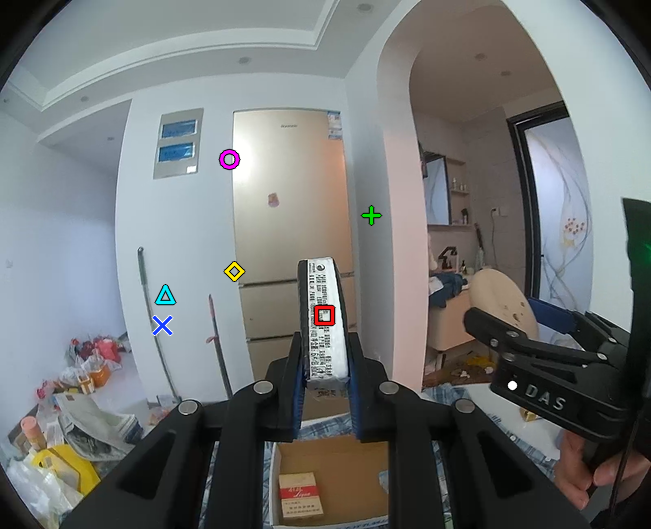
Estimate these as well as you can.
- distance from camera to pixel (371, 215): 5 feet
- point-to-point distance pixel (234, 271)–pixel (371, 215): 3 feet
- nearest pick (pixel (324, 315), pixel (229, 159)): pixel (324, 315)
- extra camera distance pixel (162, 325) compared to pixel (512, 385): 4 feet
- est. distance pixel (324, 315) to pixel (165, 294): 5 feet
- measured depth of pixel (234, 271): 5 feet
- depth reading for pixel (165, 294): 5 feet
